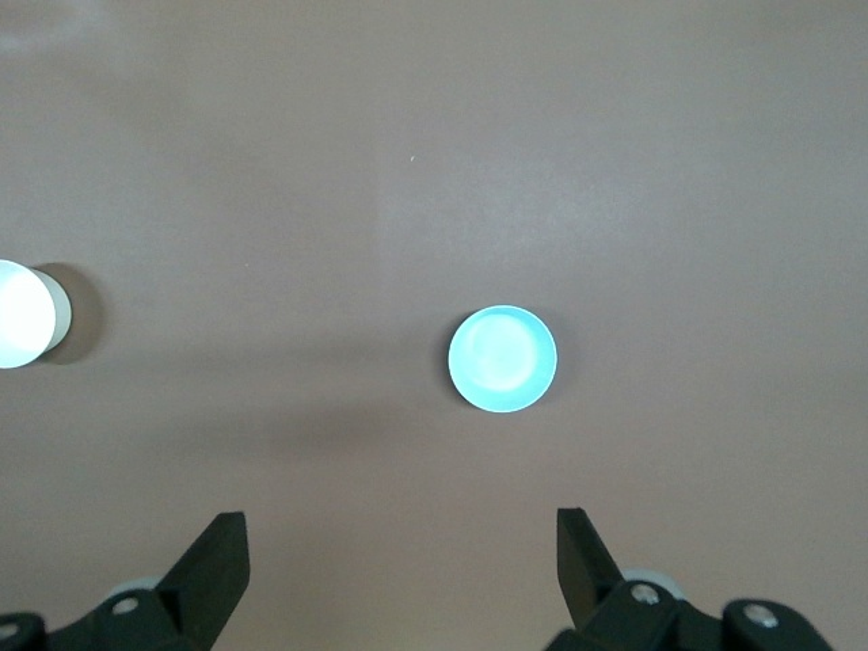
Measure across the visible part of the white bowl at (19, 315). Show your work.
True size ≈ 9.8 cm
Edge pixels: (36, 270), (36, 360)
Apparent size = 360 - 270 = 90 px
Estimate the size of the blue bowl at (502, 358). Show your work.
True size ≈ 12.3 cm
Edge pixels: (448, 359), (558, 359)
Apparent size = 558 - 448 = 110 px
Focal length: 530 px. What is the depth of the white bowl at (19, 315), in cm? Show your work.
Distance from the camera = focal length × true size / apparent size = 530 × 9.8 / 90 = 57.7 cm
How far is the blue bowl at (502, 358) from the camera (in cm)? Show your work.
Distance from the camera = focal length × true size / apparent size = 530 × 12.3 / 110 = 59.3 cm
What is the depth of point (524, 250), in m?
0.605
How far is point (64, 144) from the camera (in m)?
0.591
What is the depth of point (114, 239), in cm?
60.3
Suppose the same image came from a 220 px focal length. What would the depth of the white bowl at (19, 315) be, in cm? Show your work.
Distance from the camera = focal length × true size / apparent size = 220 × 9.8 / 90 = 24.0 cm
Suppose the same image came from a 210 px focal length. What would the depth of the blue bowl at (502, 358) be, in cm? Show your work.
Distance from the camera = focal length × true size / apparent size = 210 × 12.3 / 110 = 23.5 cm
